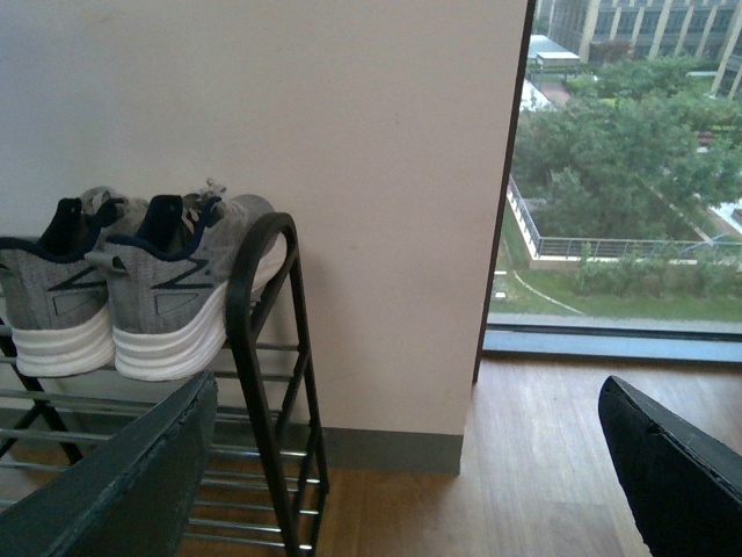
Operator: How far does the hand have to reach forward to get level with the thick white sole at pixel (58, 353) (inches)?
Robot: 8.4
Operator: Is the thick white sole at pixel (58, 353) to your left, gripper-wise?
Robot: yes
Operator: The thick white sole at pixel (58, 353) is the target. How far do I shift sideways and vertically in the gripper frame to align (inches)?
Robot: 10.3 left / 6.4 down
